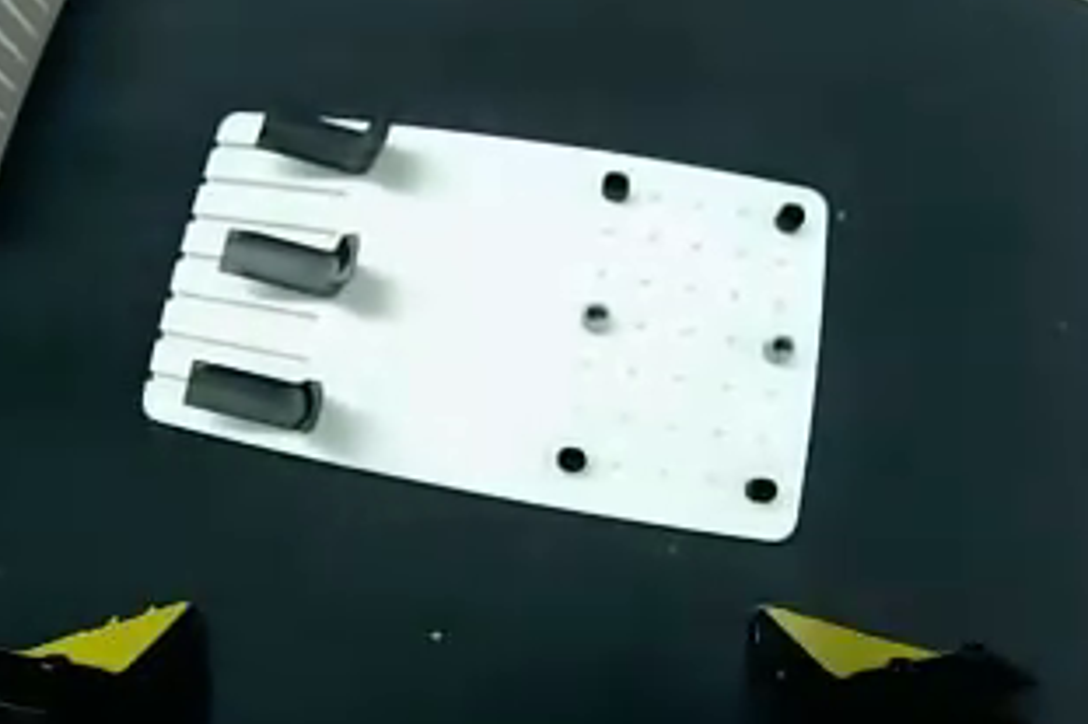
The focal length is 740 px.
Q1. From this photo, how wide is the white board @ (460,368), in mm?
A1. 159

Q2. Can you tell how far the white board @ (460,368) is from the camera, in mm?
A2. 314

